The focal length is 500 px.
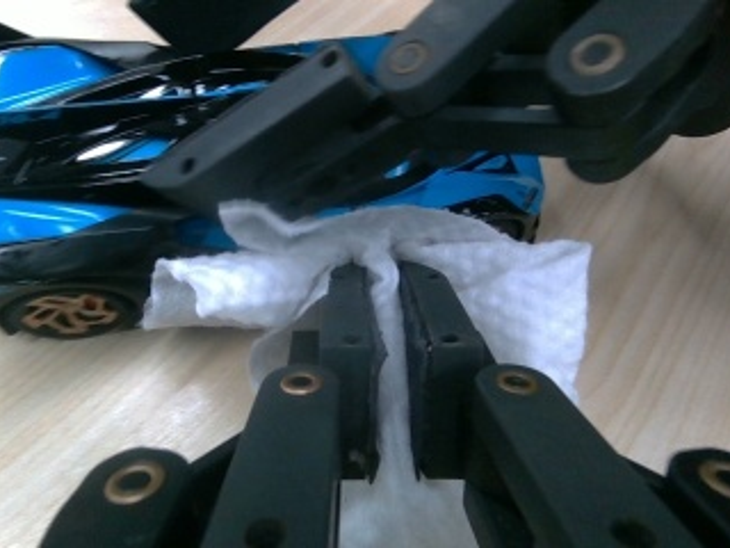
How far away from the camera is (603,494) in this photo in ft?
0.150

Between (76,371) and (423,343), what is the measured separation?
0.249ft

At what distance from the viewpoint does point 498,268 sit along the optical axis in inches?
3.81

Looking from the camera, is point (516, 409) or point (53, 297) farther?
point (53, 297)

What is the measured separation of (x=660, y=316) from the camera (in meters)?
0.139

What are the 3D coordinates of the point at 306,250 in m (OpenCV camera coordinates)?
(-0.011, -0.005, 0.093)

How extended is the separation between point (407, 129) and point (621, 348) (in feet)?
0.307

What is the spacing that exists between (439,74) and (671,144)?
6.07 inches

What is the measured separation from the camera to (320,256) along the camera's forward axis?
9.4 cm

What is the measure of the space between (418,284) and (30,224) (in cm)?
7.0

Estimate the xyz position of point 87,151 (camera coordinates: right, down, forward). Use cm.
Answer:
(-5.5, -2.4, 9.4)

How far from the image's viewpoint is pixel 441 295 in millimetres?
82

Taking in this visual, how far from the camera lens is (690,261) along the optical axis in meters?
0.152

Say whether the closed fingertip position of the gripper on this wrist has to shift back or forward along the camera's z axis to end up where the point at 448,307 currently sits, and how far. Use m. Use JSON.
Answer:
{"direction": "back", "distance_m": 0.036}

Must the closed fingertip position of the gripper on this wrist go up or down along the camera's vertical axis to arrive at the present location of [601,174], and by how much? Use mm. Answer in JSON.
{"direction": "up", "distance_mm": 21}

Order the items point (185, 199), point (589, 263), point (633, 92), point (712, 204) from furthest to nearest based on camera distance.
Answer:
point (712, 204)
point (589, 263)
point (185, 199)
point (633, 92)

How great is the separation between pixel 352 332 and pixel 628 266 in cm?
10.9

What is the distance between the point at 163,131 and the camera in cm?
9.6

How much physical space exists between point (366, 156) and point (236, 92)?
0.136ft

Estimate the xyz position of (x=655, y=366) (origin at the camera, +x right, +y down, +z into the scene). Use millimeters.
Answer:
(74, 24, 131)

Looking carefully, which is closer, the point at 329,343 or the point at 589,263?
the point at 329,343

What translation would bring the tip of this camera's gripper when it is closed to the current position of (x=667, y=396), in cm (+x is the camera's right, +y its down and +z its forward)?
(7.2, 2.3, 1.3)

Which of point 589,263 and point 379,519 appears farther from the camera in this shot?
point 589,263

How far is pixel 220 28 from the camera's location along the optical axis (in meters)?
0.111

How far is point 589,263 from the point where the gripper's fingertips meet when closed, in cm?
6.9

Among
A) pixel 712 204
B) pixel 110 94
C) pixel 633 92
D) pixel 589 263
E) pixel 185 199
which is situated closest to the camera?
pixel 633 92

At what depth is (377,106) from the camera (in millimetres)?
72
